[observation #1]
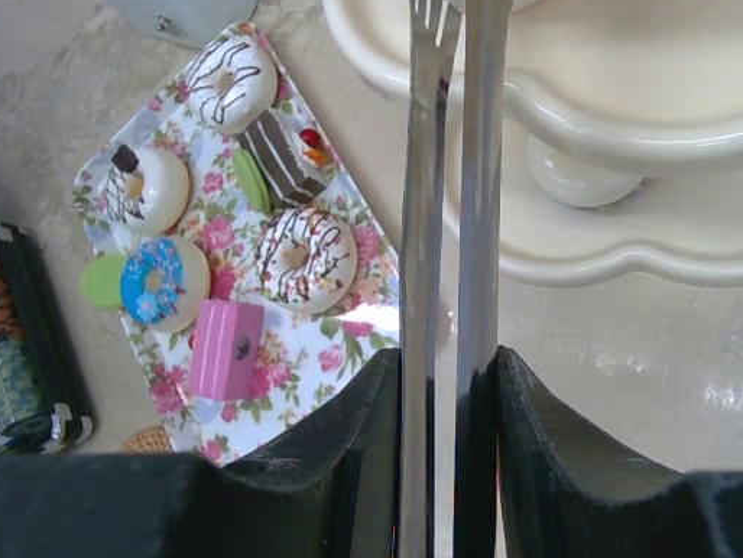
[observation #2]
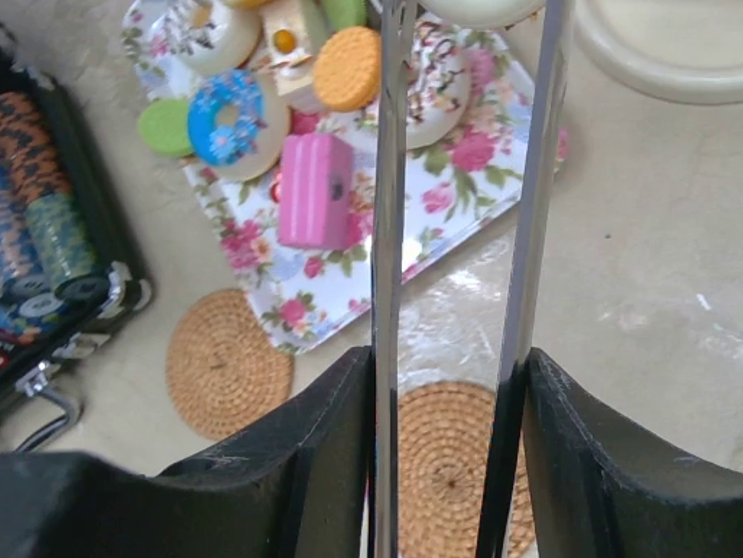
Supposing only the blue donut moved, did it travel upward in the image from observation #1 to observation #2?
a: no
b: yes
b
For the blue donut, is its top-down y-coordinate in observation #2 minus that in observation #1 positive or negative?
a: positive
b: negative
b
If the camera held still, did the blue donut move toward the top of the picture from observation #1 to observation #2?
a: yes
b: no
a
